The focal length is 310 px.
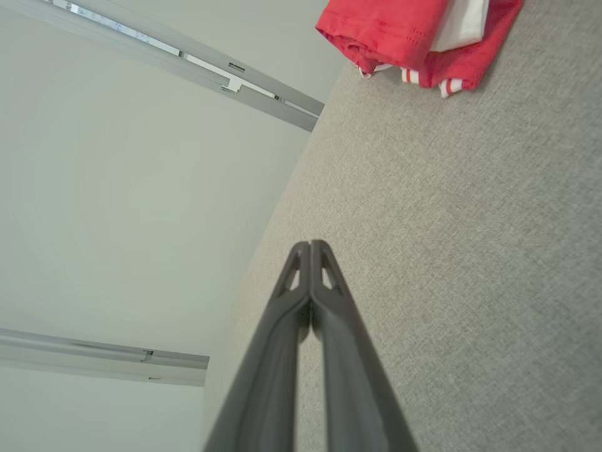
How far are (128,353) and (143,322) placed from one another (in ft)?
0.59

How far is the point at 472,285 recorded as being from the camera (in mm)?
157

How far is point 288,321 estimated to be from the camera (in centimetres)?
7.4

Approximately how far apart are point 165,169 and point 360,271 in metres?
0.68

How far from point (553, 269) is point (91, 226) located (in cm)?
96.8

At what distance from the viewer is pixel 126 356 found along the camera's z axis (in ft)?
3.69

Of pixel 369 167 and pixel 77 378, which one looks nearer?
pixel 369 167

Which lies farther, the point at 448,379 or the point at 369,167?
the point at 369,167

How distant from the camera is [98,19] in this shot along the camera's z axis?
1.862 ft

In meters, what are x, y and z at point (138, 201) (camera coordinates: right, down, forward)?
(-0.427, -0.064, 0.805)

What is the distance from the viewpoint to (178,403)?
101.0 centimetres

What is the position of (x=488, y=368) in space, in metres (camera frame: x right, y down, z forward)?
(0.088, 0.067, 0.144)

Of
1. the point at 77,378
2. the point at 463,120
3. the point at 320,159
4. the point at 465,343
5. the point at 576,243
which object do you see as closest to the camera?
the point at 576,243

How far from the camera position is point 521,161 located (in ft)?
0.49

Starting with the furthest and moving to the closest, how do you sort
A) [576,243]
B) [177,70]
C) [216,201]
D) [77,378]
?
[77,378] > [216,201] > [177,70] > [576,243]

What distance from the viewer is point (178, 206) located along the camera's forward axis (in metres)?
0.83

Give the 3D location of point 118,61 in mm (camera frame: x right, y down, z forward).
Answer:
(-375, -337, 616)

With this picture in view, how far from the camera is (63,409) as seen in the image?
3.009 feet

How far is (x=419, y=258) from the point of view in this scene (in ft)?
0.62

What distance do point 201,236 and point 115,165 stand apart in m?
0.29

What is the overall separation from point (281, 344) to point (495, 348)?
12.4 centimetres

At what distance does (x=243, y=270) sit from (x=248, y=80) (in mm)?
565

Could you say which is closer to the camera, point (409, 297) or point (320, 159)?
point (409, 297)
